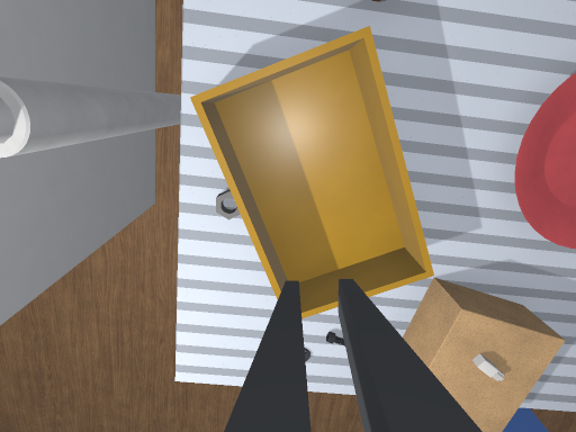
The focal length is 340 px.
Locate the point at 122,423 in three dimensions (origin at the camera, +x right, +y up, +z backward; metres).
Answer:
(-0.834, -1.043, -1.717)

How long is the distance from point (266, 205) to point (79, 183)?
0.604m

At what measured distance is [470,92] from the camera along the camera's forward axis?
15.88 inches

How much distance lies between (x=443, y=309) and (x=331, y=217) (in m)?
0.184

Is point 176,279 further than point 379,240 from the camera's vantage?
Yes

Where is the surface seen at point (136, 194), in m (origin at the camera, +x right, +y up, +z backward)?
(-0.517, 0.075, -1.169)

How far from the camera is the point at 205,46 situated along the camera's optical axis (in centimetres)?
38.2

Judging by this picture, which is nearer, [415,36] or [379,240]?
[415,36]

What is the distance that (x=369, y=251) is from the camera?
460mm

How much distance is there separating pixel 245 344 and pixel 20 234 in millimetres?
481

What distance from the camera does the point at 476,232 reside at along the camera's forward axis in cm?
45.9

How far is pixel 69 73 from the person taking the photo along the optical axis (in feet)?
2.398

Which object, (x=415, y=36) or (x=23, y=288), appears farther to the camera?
(x=23, y=288)

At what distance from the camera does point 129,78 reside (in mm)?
1023

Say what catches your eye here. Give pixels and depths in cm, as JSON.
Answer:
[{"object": "bin", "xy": [320, 171], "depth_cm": 42.5}, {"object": "box", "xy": [489, 333], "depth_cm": 41.4}, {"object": "plug", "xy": [488, 367], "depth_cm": 41.3}, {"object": "bolt", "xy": [334, 339], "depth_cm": 48.9}, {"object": "nut", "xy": [223, 209], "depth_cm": 42.7}]

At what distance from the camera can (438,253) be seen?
467 mm

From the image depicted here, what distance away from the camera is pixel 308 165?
42.3 centimetres

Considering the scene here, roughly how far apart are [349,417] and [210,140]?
182.3 centimetres
